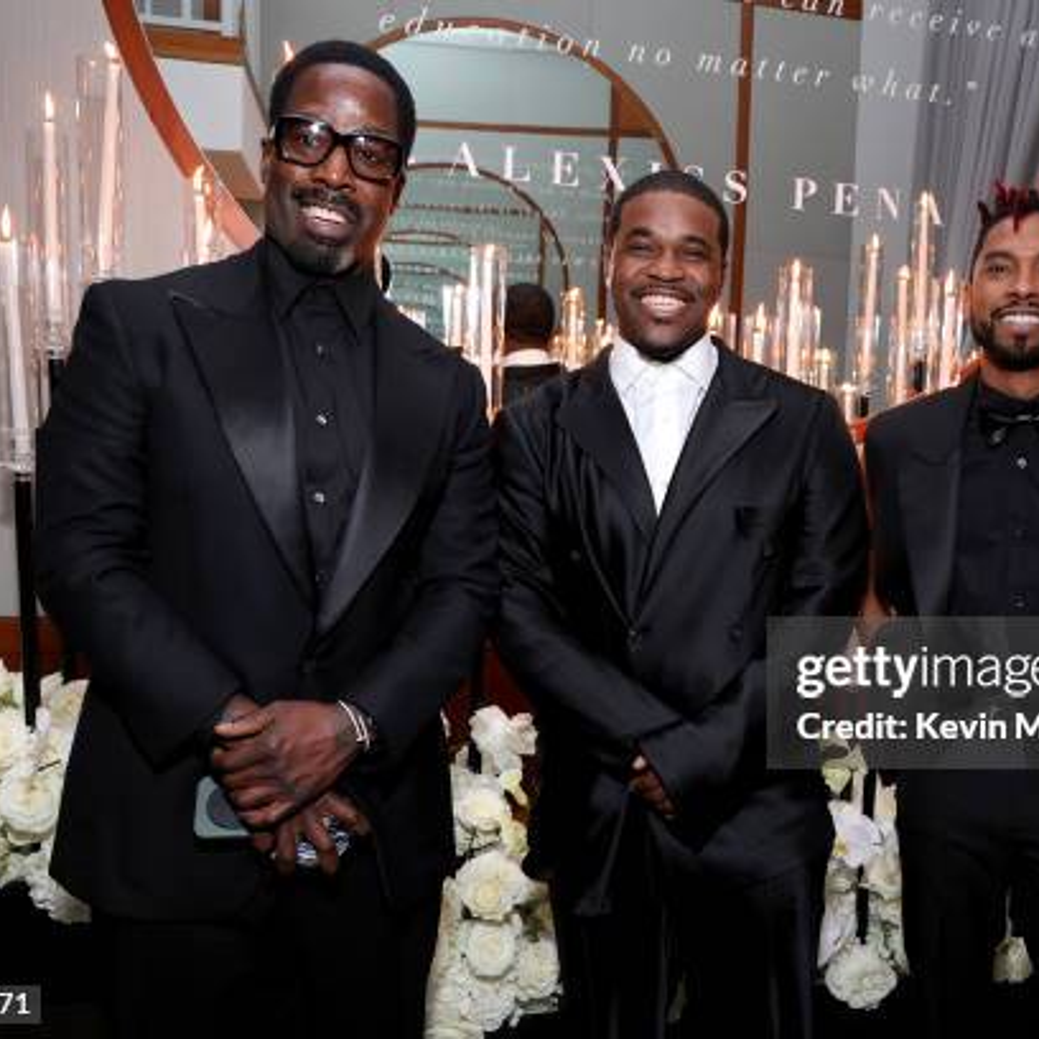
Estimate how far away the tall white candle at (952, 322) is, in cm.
375.8
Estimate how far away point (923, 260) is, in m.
3.231
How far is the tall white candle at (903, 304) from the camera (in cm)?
334.8
